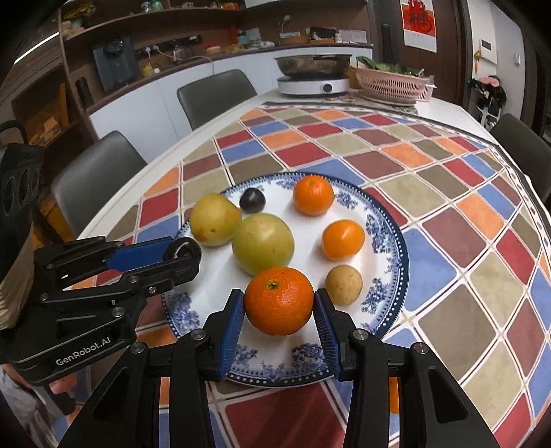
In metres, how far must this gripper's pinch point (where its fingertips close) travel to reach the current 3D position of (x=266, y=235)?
0.044

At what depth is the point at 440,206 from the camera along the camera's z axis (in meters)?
0.193

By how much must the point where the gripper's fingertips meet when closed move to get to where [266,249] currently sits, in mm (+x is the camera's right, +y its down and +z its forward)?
(-10, -28, 20)

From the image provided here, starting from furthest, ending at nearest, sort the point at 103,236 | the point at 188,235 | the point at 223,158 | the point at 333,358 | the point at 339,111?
the point at 339,111 → the point at 223,158 → the point at 188,235 → the point at 103,236 → the point at 333,358

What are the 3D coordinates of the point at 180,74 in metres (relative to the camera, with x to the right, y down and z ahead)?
(-0.515, -0.859, 0.782)

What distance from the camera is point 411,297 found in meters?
0.139

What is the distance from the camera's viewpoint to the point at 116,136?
0.552m

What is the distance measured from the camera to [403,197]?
210 millimetres

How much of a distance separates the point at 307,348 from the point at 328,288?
4.3cm

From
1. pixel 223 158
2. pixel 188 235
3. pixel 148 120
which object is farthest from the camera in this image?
pixel 148 120

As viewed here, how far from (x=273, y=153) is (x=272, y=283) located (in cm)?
25.8

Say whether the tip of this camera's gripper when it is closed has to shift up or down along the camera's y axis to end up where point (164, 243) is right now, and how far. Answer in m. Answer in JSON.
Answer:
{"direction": "up", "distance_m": 0.032}

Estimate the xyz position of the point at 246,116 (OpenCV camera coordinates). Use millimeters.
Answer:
(-86, -318, 489)

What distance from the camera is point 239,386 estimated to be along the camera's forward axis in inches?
4.63

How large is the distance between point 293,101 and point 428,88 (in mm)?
523

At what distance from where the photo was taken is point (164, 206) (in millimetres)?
269

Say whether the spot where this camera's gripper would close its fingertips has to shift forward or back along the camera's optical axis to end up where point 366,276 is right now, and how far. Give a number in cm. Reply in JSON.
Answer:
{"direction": "forward", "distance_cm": 2.2}

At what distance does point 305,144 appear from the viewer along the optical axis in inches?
12.65

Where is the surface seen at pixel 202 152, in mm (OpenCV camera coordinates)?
(-148, -166, 371)

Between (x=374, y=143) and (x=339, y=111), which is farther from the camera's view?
(x=339, y=111)

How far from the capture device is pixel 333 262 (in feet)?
0.555

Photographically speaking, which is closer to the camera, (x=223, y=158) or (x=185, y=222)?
(x=185, y=222)

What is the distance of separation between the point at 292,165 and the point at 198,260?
0.643 ft

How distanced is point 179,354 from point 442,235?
233 mm

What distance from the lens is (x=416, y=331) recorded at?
12.1 cm

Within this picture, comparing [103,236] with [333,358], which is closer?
[333,358]

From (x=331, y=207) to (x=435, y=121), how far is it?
488mm
